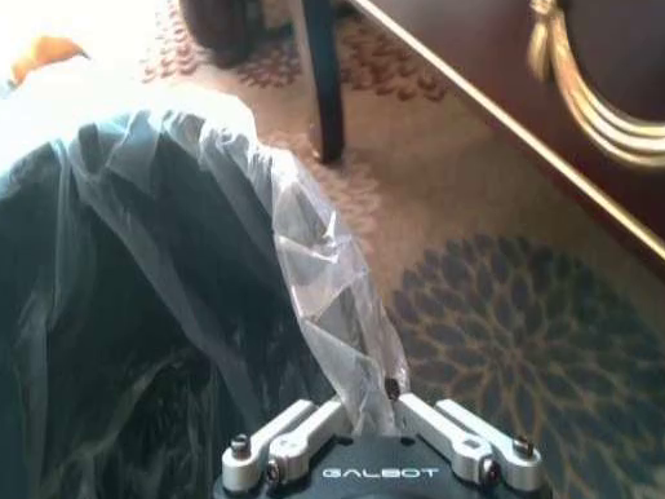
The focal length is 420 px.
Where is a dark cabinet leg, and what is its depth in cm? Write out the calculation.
Location: (313, 17)
Edges: (298, 49), (334, 43)
Span in pixels = √((334 − 298)² + (49 − 43)²) = 36 px
True span ≈ 6.4 cm
Depth = focal length × true span ÷ span in pixels = 420 × 6.4 ÷ 36 = 74.7 cm
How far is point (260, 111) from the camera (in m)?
1.005
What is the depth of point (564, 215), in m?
0.688
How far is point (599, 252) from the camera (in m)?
0.633
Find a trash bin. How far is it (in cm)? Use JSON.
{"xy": [147, 279], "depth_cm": 20.3}
